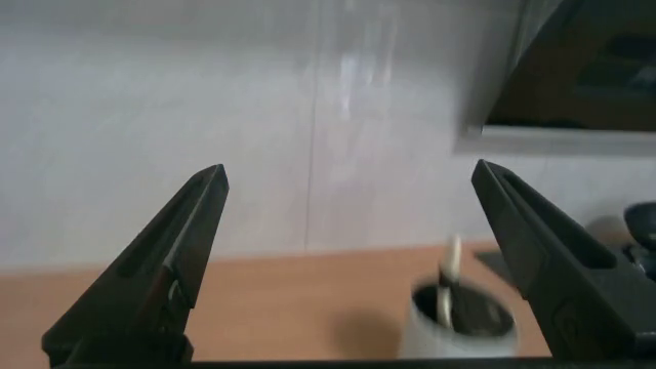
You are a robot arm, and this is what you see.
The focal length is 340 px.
Query: Estimate how far from the lens the spot at pixel 88,229 is. Give it in mm. A rough figure will do. Number only.
Result: 805
Query: i need the depth for the spot at pixel 42,205
Give it in mm. A rough figure will do. Number only.
Result: 760
Query: Looking at this photo, would you say the spot at pixel 440,42 is nearer to the camera than the spot at pixel 490,154? Answer yes or no.
Result: Yes.
Query: Is the camera more than 400 mm away from the spot at pixel 496,120? Answer yes or no.
Result: Yes.
Query: Camera-to-spot at pixel 310,112 range (mm)? A rough figure will do. Number only.
Result: 847
Query: Work out how far the spot at pixel 258,30 is from the camera's viewpoint. Give it in mm. A rough figure will do. Number only.
Result: 751
